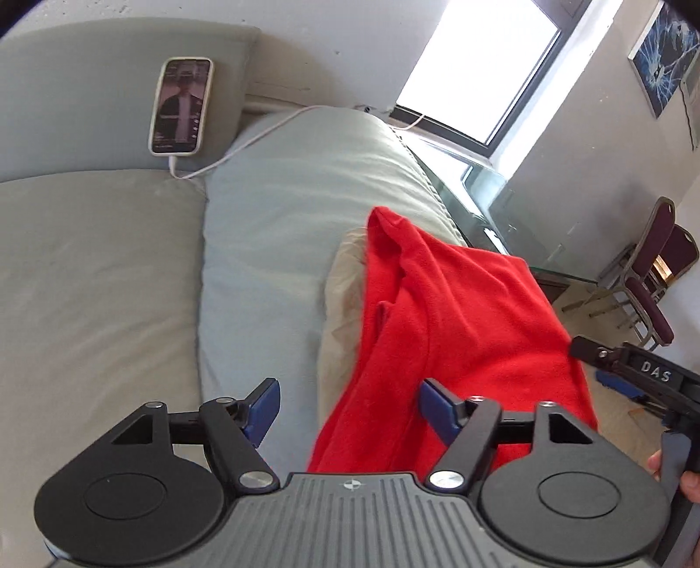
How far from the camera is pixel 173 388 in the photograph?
233mm

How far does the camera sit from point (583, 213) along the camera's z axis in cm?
122.3

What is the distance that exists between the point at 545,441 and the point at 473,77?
3.324 ft

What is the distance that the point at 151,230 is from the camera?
1.076 ft

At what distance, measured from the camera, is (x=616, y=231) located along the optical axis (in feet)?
4.87

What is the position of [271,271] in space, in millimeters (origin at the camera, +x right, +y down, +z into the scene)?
(-75, -32, 290)

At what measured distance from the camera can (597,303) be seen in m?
1.65

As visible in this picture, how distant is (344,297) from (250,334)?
0.279ft

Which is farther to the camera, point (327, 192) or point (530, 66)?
point (530, 66)

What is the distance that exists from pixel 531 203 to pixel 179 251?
1.20 metres

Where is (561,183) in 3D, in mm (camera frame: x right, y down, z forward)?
(809, -484, 1013)

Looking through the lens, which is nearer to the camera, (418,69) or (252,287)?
(252,287)

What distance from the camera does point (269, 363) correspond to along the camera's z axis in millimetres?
243

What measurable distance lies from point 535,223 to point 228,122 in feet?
2.70

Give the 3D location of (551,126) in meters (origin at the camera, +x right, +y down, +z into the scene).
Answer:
(0.634, -0.580, 0.783)

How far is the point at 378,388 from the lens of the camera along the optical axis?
148 millimetres

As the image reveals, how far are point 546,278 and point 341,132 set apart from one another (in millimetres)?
556

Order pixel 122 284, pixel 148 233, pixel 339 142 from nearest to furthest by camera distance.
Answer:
1. pixel 122 284
2. pixel 148 233
3. pixel 339 142

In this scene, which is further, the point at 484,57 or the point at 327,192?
the point at 484,57

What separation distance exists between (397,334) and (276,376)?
0.12 m

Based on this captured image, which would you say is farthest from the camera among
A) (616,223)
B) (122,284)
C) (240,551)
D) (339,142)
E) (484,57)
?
(616,223)

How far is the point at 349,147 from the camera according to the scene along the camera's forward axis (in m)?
0.43

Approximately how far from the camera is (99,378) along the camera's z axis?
0.666ft
